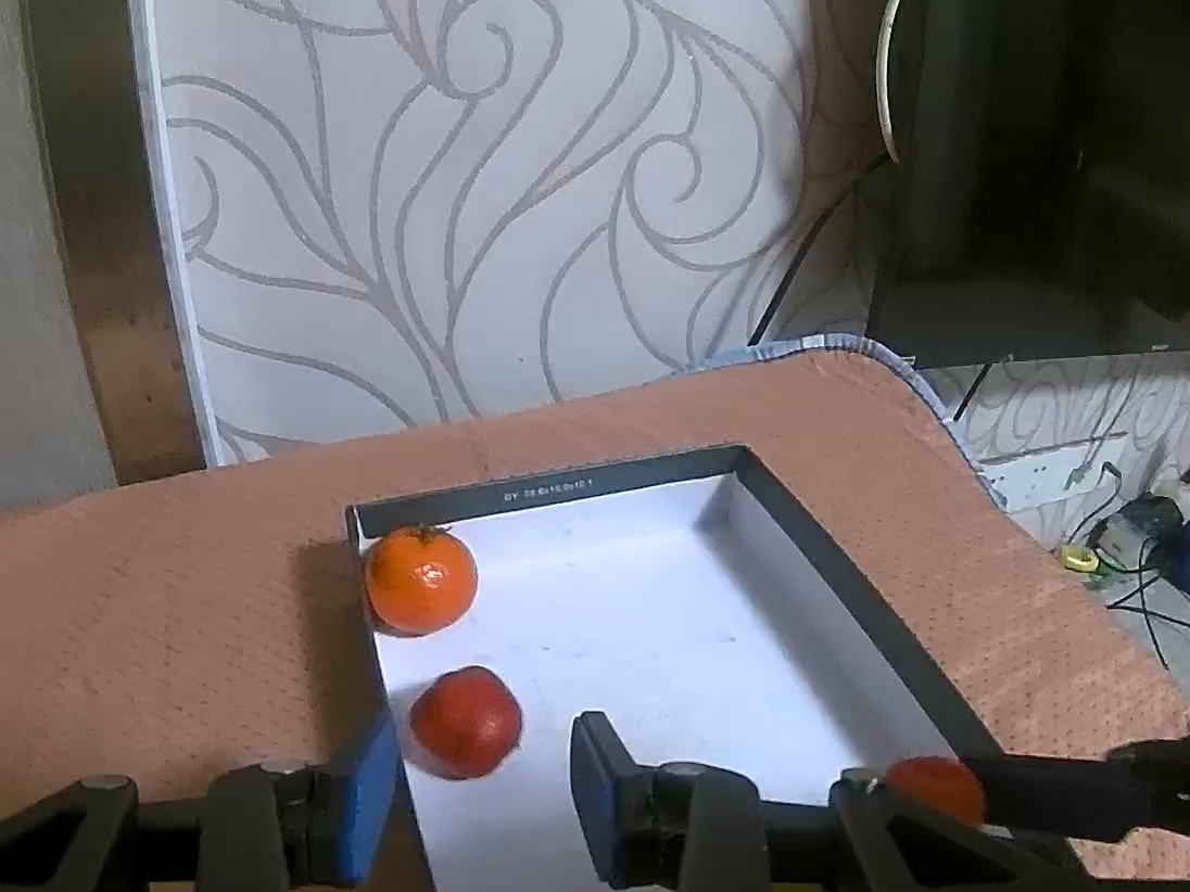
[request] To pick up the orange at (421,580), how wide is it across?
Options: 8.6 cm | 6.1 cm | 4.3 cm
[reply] 4.3 cm
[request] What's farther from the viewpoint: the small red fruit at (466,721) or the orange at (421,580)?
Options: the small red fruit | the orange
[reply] the orange
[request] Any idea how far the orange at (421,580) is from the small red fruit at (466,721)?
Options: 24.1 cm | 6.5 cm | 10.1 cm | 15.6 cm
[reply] 6.5 cm
